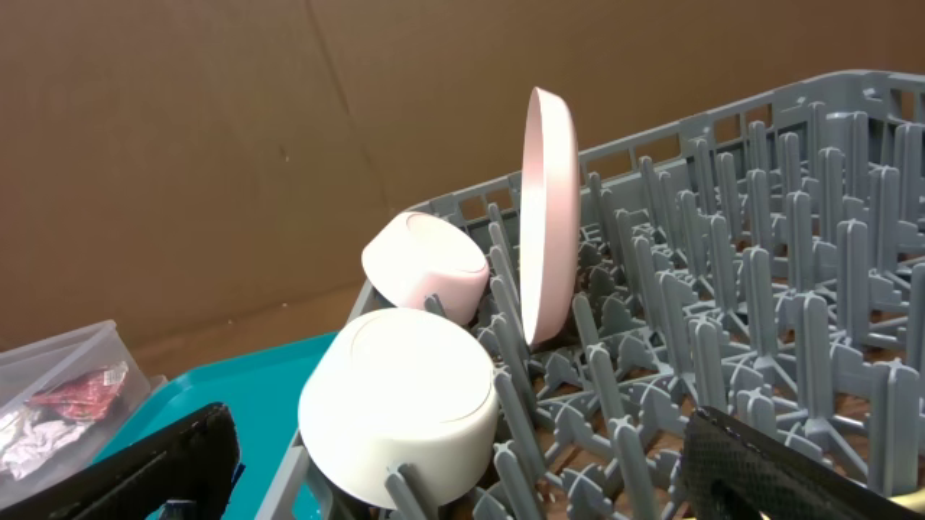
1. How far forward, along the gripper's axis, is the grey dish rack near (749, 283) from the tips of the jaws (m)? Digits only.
0.183
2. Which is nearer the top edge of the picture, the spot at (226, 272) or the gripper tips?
The spot at (226, 272).
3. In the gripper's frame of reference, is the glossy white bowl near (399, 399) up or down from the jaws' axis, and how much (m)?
down by 0.091
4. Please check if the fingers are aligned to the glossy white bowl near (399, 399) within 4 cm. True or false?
False.
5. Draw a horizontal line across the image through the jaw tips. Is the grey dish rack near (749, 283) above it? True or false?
True.
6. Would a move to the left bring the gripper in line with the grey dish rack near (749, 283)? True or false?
False.
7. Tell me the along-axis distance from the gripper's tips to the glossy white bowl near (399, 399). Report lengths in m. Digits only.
0.112
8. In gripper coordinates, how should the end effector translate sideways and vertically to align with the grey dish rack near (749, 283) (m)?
right by 0.178, then down by 0.062
